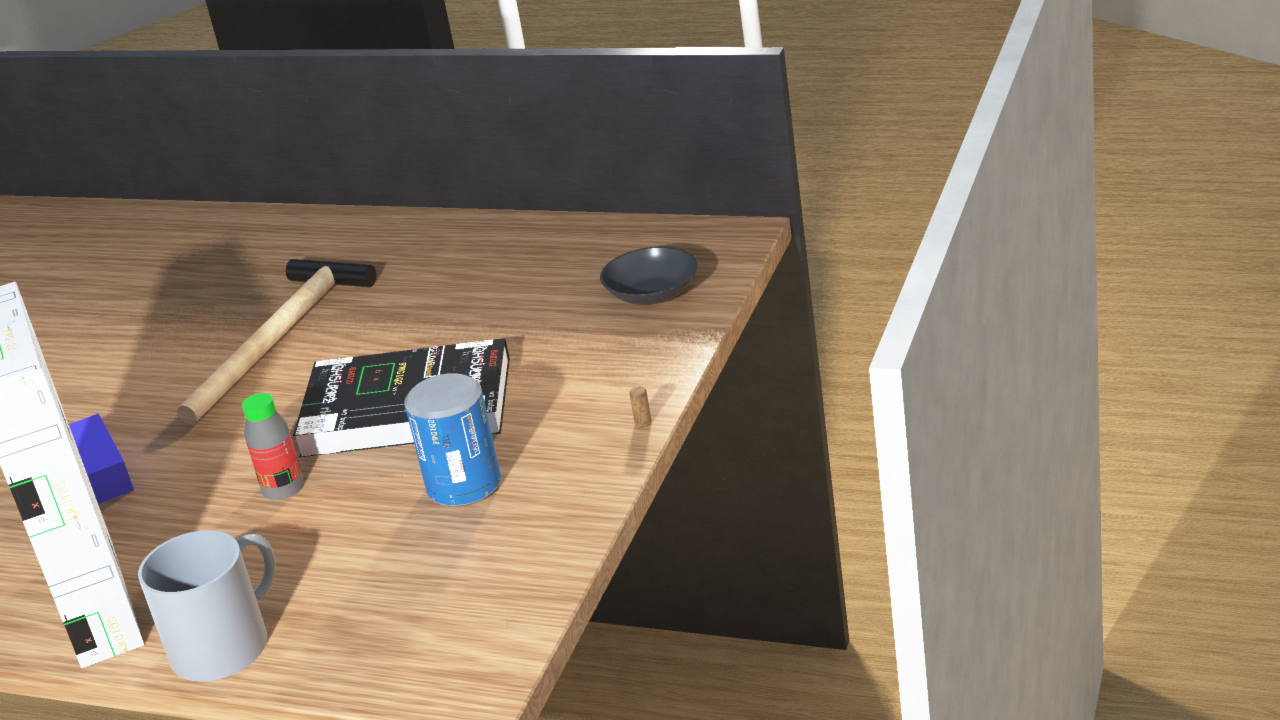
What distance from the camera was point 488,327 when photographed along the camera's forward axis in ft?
6.749

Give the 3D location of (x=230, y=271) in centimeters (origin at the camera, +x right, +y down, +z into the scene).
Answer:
(-50.4, -10.9, 226.8)

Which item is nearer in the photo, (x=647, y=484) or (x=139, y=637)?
(x=139, y=637)

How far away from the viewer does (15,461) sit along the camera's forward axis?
1.529 meters

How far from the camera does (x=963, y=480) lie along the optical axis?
1382 mm

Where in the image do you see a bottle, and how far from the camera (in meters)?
(271, 448), 1.794 meters

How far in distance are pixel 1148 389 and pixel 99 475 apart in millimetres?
1741

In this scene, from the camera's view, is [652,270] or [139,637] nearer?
[139,637]

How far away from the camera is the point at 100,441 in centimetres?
189.8

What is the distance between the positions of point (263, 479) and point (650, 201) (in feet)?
2.109

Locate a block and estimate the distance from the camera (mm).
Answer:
(101,459), 1868 mm

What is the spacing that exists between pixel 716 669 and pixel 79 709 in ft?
3.029

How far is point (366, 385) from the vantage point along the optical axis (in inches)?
76.14

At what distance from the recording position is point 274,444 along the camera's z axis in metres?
1.793

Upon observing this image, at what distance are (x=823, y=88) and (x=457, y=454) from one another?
8.367ft

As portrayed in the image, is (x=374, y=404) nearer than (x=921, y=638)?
No

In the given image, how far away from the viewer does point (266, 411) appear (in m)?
1.782

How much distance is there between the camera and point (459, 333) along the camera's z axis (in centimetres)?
205.5

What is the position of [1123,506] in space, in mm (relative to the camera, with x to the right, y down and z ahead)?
(709, 215, 2699)
